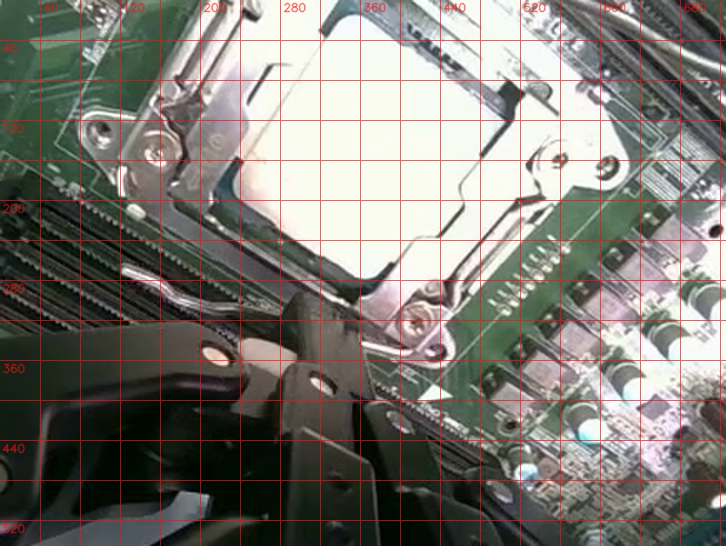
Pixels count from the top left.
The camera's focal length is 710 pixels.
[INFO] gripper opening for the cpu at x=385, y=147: 4.4 cm
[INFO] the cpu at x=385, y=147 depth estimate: 14.6 cm
